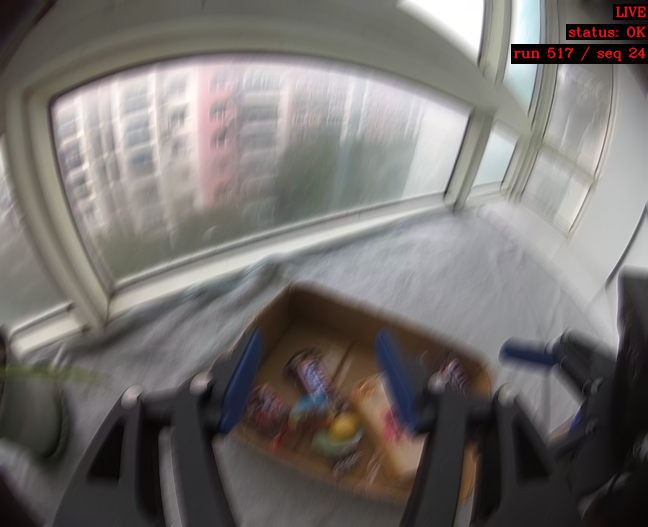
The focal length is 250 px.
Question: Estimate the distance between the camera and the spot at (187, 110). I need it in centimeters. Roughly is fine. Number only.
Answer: 21

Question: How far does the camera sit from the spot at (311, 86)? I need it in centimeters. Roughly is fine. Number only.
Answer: 27

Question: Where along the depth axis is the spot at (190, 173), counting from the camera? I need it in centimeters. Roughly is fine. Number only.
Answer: 26

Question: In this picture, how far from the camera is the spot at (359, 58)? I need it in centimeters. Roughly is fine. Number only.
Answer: 24

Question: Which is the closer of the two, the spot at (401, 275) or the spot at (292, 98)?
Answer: spot at (292, 98)

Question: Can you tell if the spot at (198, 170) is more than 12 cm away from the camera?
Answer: yes

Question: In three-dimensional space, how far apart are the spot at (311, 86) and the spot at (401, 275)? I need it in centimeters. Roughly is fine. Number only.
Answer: 32

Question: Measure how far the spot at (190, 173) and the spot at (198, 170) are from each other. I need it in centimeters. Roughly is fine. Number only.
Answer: 1

